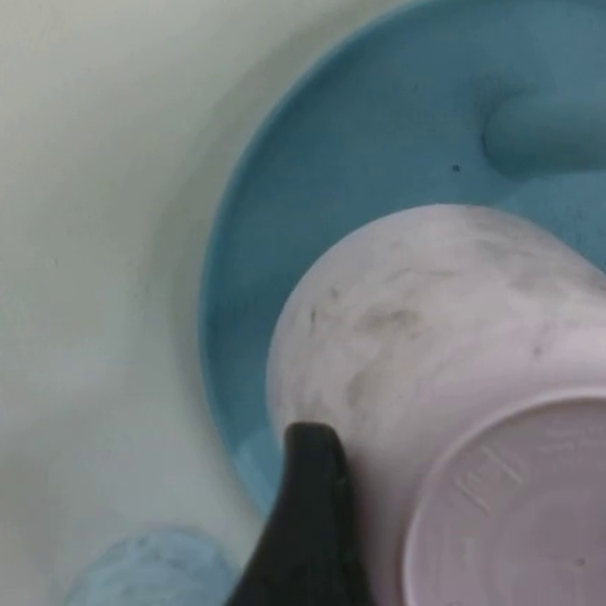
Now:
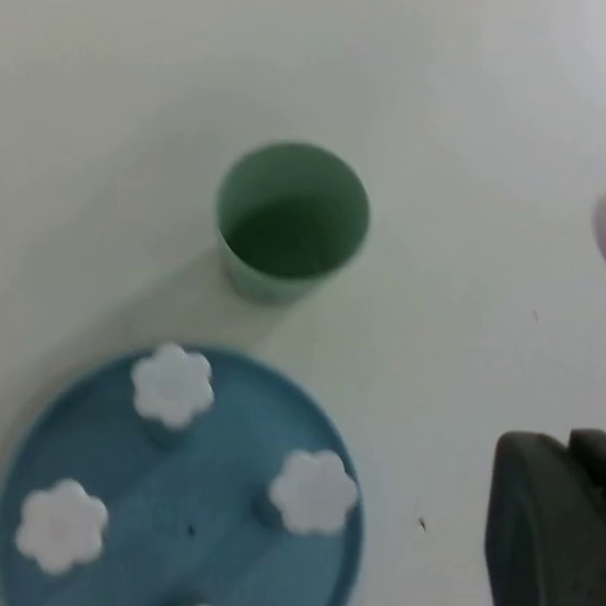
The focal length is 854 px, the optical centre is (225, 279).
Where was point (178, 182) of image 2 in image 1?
out of view
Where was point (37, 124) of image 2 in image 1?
out of view
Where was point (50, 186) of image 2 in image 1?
out of view
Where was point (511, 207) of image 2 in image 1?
out of view
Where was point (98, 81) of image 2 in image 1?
out of view
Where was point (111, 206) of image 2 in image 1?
out of view
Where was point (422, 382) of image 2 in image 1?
out of view
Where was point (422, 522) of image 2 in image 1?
out of view
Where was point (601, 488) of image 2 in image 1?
on the gripper
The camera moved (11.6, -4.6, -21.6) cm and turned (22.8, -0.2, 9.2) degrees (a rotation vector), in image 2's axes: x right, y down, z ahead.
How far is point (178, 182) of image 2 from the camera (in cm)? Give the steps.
Same point in image 1: out of view, so can't triangulate
Estimated depth ≈ 54.2 cm
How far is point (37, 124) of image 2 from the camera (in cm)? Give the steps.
Same point in image 1: out of view, so can't triangulate
Estimated depth ≈ 55.4 cm
